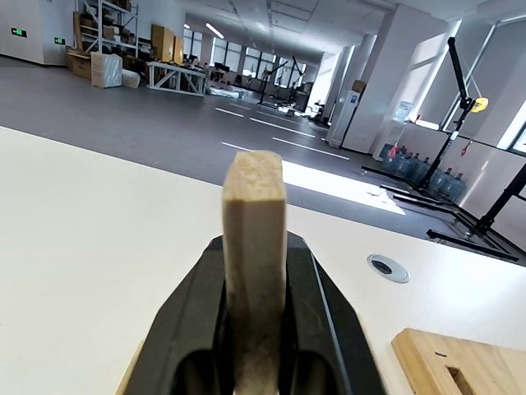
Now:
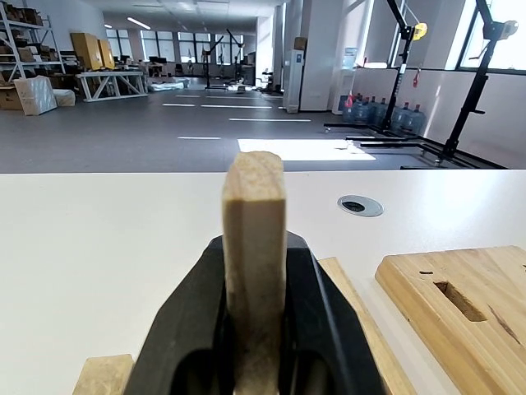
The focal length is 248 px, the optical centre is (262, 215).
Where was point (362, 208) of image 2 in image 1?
[390, 271]
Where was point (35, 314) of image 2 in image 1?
[99, 287]
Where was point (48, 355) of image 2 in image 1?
[106, 327]
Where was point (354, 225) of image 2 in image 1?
[380, 286]
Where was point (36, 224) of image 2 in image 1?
[106, 203]
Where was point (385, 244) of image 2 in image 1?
[406, 314]
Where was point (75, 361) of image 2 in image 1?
[127, 339]
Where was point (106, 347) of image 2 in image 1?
hidden
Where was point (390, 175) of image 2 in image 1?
[423, 245]
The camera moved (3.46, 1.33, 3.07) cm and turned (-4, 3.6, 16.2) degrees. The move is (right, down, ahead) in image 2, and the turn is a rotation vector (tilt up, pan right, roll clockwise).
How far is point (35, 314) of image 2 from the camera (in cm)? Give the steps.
Match in image 1: (99, 287)
Lens distortion: small
Corrected for the turn = (99, 287) rotated by (4, -3.6, -16.2) degrees = (105, 316)
Shift in x = 105 - 35 = 70 px
Pixels from centre = 105 - 262 = -157 px
Depth = (focal length × move right - pixels from centre × move ahead) / shift = (248 × 3.46 - (-157) × 3.07) / 70 = (858.08 - (-481.99)) / 70 = 1340.07 / 70 = 19.1 cm
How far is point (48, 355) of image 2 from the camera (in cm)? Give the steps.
Match in image 1: (106, 327)
Lens distortion: small
Corrected for the turn = (106, 327) rotated by (4, -3.6, -16.2) degrees = (125, 351)
Shift in x = 125 - 48 = 77 px
Pixels from centre = 125 - 262 = -137 px
Depth = (focal length × move right - pixels from centre × move ahead) / shift = (248 × 3.46 - (-137) × 3.07) / 77 = (858.08 - (-420.59)) / 77 = 1278.67 / 77 = 16.6 cm
